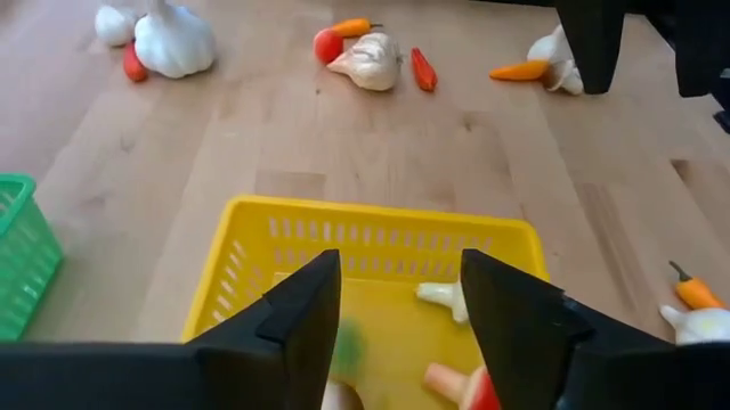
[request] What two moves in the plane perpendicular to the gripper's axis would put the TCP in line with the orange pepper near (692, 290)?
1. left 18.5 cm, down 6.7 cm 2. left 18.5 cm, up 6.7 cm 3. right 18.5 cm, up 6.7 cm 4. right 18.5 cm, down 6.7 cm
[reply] 4
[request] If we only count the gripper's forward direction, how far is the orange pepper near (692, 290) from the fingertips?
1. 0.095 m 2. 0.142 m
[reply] 1
